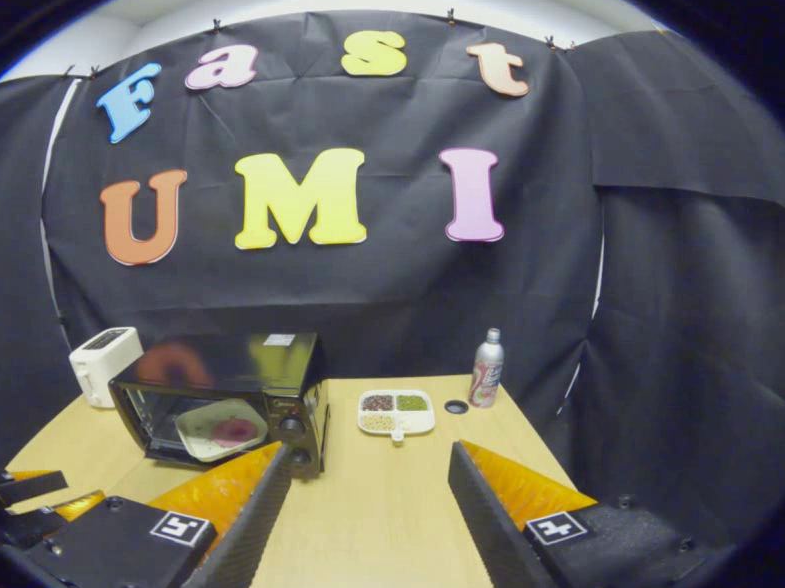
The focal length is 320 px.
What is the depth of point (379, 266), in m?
0.781
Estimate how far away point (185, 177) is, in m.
0.644
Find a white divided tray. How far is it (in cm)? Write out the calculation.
Location: (409, 421)
Endpoints: (358, 417), (434, 417)
Size in pixels = 434 − 358 = 76 px
Physical size ≈ 15.9 cm
Distance from the camera = focal length × physical size / size in pixels = 320 × 15.9 / 76 = 66.9 cm
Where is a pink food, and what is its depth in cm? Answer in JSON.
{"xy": [231, 431], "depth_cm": 48.6}
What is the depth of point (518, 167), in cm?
69.2
